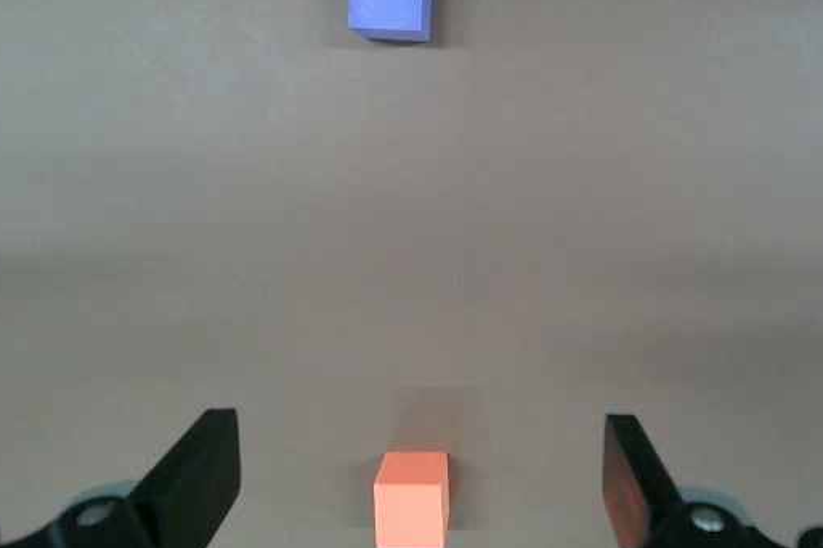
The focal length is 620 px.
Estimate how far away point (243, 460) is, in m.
0.609
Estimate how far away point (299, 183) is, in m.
0.574
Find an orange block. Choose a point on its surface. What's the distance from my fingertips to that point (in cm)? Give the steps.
Where the fingertips would meet: pixel (426, 425), depth ~ 16.4 cm
Orange block: pixel (411, 500), depth ~ 54.7 cm
Forward = object depth - fingertip depth = 54.7 - 16.4 = 38.3 cm
Right of the fingertips ~ -3.9 cm
Down from the fingertips ~ 20.7 cm
Distance = sqrt(forward**2 + right**2 + down**2) = sqrt(38.3**2 + (-3.9)**2 + 20.7**2) = 43.7 cm
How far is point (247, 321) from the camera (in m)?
0.592
